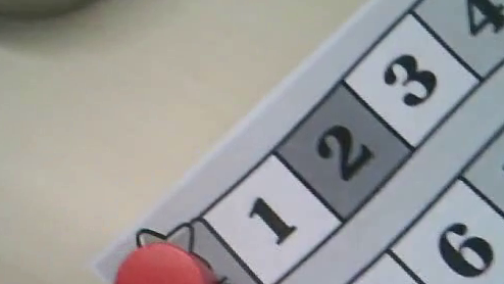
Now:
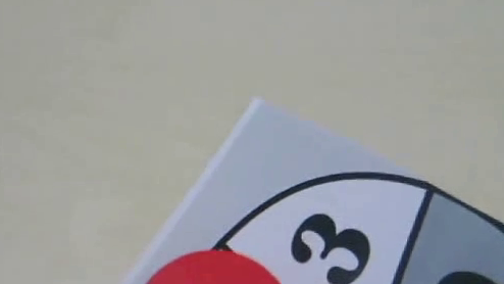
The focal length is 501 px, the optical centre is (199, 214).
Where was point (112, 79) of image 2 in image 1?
out of view
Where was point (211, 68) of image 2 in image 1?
out of view
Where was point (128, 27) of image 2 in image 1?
out of view
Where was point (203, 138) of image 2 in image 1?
out of view
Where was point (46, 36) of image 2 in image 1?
out of view
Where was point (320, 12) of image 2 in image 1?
out of view
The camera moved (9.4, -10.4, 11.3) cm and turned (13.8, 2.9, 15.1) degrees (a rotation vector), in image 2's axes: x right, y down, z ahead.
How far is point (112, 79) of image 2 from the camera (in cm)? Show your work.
In image 1: out of view, so can't triangulate
Estimated depth ≈ 19.4 cm
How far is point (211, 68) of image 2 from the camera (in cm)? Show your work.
In image 1: out of view, so can't triangulate
Estimated depth ≈ 18.9 cm
